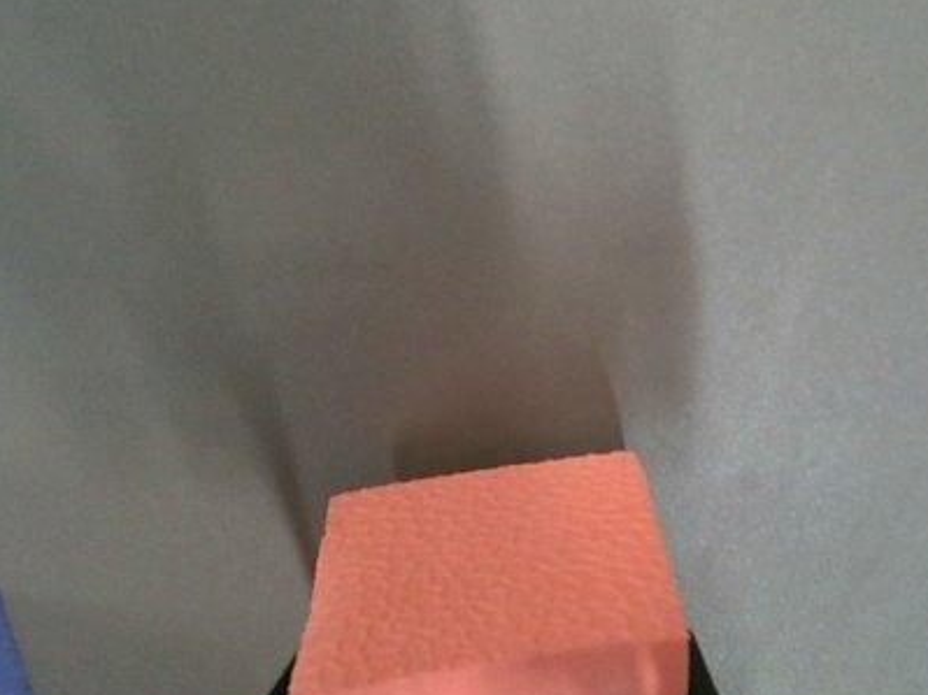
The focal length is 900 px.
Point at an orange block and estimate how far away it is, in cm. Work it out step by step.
Pixel: (489, 684)
Edges: (294, 682), (684, 682)
Size in the image = 684 − 294 = 390 px
Physical size ≈ 5.3 cm
Distance from the camera = focal length × physical size ÷ size in the image = 900 × 5.3 ÷ 390 = 12.2 cm
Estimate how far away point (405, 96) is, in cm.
15.9
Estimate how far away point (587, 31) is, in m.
0.156
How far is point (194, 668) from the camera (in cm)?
19.6
